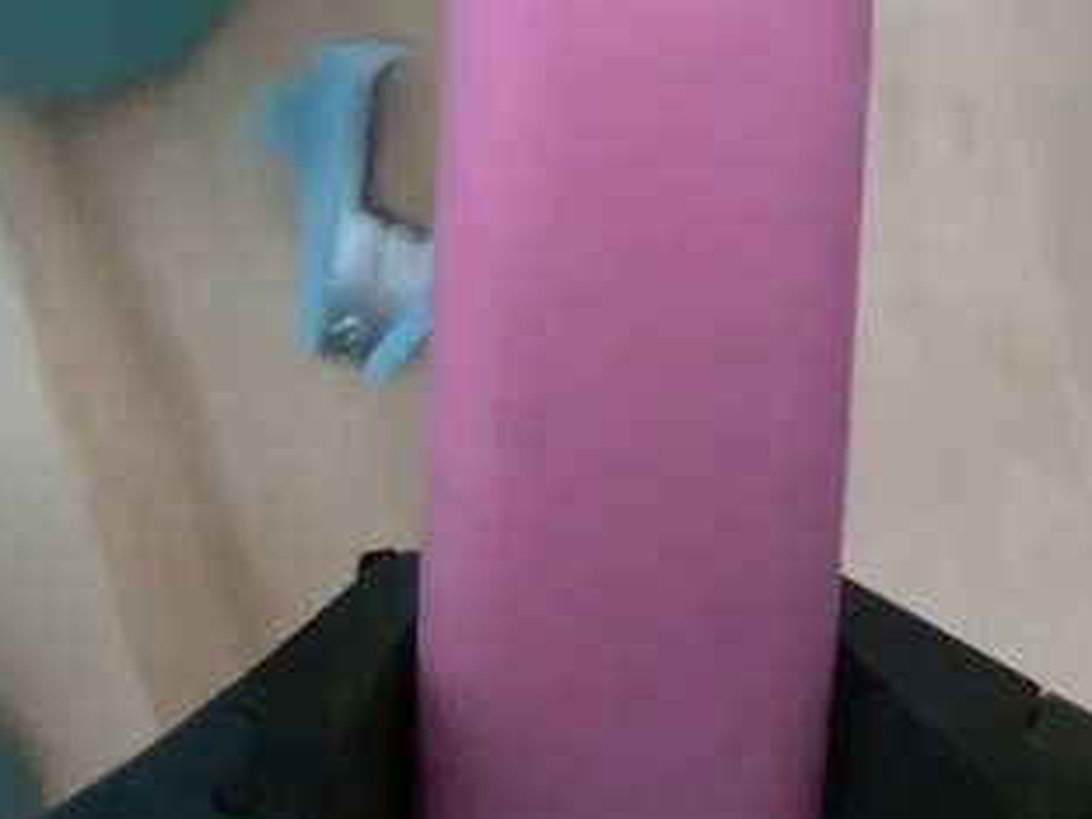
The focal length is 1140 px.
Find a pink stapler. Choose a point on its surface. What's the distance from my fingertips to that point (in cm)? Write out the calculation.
Where the fingertips would meet: pixel (605, 615), depth ≈ 11.0 cm
Pink stapler: pixel (649, 376), depth ≈ 7.6 cm
Ahead = object depth − fingertip depth = 7.6 − 11.0 = -3.4 cm
Right of the fingertips ≈ 0.0 cm
Down from the fingertips ≈ -2.2 cm
Distance = √(ahead² + right² + down²) = √((-3.4)² + 0.0² + (-2.2)²) = 4.0 cm
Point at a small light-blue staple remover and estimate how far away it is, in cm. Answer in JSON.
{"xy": [358, 257], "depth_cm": 20.0}
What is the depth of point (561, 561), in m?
0.08
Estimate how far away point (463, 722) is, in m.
0.08
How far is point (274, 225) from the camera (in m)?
0.21
